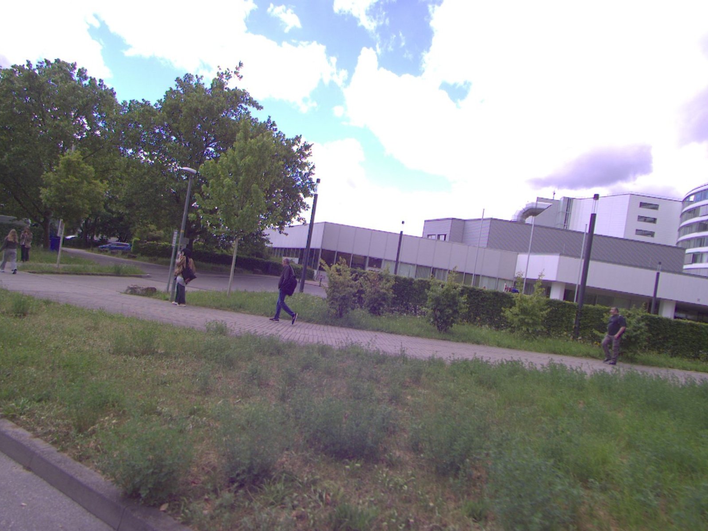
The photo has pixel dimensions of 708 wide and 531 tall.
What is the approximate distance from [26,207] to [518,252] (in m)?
44.6

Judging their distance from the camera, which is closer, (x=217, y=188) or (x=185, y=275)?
(x=185, y=275)

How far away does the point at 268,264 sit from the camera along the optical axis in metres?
38.6

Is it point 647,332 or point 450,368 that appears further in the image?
point 647,332

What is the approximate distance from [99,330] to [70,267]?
609 inches

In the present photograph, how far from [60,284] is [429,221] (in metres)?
46.5

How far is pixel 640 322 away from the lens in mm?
14329

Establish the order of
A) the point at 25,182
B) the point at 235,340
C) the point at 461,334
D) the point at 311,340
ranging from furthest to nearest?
the point at 25,182
the point at 461,334
the point at 311,340
the point at 235,340

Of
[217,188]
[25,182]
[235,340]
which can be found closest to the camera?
[235,340]

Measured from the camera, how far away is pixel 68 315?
8355 mm

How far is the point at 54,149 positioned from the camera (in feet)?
92.7

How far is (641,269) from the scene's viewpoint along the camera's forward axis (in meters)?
38.8

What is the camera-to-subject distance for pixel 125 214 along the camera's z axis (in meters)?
29.3

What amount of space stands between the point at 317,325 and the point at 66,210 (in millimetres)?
14539

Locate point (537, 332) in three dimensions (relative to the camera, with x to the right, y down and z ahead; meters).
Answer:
(7.44, 2.63, 17.54)

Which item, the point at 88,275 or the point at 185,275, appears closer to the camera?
the point at 185,275

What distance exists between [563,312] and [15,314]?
17.5 meters

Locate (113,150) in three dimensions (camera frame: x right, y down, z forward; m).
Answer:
(-19.86, -9.13, 36.38)

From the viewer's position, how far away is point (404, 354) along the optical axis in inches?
335

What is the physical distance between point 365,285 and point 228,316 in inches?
219

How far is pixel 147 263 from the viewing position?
32630mm

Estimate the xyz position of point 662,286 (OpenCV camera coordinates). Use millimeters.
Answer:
(27444, 1821, 38589)

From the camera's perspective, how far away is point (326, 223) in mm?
45315
